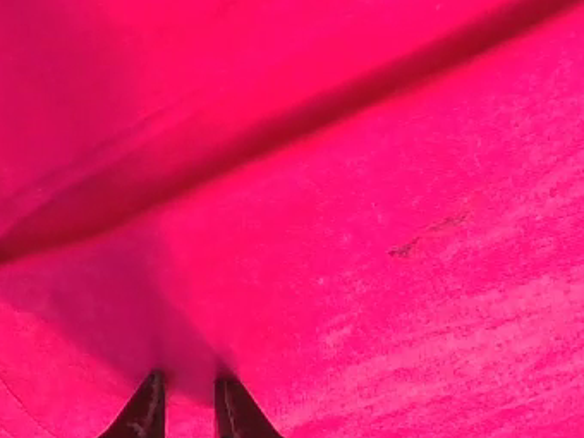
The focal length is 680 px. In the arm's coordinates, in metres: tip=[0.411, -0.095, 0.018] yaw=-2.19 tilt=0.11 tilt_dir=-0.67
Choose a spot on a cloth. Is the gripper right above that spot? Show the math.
Cloth: pixel (399, 153)
Spot straight below the gripper: (192, 385)
Offset right in the picture ≈ 0.031 m
Offset up in the picture ≈ 0.064 m
Picture right, in the arm's axes = (cos(yaw), sin(yaw)) = (cos(-2.19), sin(-2.19)) = (-0.580, -0.814)
Picture up, in the arm's axes = (-sin(yaw), cos(yaw)) = (0.814, -0.580)
Move = offset right * picture right + offset up * picture up = 0.031 * (-0.580, -0.814) + 0.064 * (0.814, -0.580) = (0.034, -0.062) m
Goal = tip + move = (0.411, -0.095) + (0.034, -0.062) = (0.445, -0.157) m
Length of the move = sqrt(0.034^2 + (-0.062)^2) = 0.071 m
Lined up (within 0.02 m)? 0.071 >= 0.02, so no
